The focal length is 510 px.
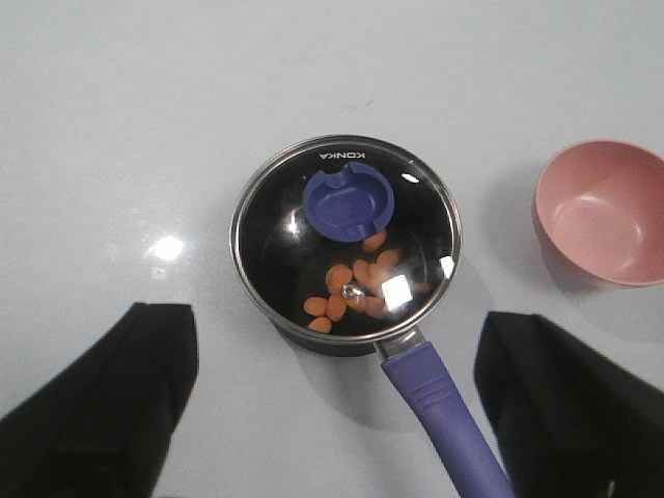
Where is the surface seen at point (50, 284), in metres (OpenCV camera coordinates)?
(-0.251, 0.052, 0.455)

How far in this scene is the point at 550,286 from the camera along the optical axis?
0.450 m

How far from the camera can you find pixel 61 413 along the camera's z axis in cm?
7.4

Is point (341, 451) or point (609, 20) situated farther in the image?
point (609, 20)

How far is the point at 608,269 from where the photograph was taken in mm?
448

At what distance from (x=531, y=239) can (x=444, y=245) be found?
0.140m

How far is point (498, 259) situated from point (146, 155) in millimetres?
354

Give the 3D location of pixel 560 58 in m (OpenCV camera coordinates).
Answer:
(0.248, -0.182, 0.557)

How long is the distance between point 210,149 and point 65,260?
167 mm

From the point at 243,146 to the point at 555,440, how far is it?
47.0cm

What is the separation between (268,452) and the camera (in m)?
0.398

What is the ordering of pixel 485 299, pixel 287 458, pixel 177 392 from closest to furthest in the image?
pixel 177 392, pixel 287 458, pixel 485 299

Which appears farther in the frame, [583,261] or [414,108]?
[414,108]

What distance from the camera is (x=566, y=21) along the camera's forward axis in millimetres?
579

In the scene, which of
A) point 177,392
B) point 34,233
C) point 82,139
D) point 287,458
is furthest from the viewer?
point 82,139

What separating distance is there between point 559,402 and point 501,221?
41.5cm

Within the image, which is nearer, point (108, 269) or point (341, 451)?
point (341, 451)

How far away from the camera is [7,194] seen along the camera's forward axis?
1.614 ft

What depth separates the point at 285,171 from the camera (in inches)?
15.85

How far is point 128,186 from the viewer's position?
0.496 meters

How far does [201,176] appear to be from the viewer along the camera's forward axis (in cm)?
50.0

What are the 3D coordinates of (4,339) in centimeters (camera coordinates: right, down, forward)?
(-27.9, 9.7, 43.6)

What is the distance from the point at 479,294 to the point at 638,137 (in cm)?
24.2
